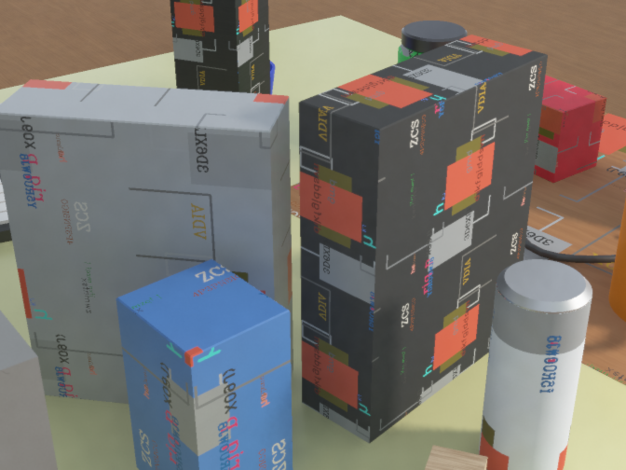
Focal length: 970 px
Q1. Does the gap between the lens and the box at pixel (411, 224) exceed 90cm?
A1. No.

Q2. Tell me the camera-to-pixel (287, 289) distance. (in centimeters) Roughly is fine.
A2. 64cm.

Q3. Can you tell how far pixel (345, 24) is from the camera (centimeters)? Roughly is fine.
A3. 140cm.

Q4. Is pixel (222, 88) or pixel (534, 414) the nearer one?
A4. Pixel (534, 414).

